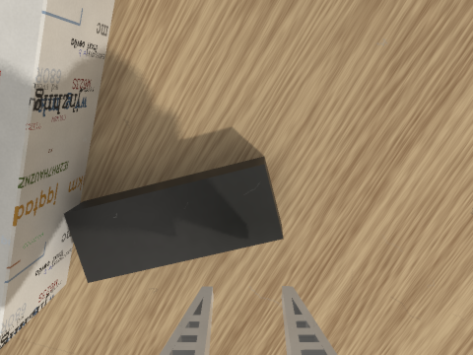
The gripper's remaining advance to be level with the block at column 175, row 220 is 2.9 centimeters.
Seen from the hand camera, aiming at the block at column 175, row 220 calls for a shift up.
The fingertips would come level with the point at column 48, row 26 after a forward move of 1.9 centimeters.
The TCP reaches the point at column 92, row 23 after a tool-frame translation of 5.9 centimeters to the left, 8.5 centimeters up and 5.1 centimeters forward.
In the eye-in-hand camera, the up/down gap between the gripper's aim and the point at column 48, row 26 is 8.8 centimeters up.
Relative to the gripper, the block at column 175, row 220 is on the left.
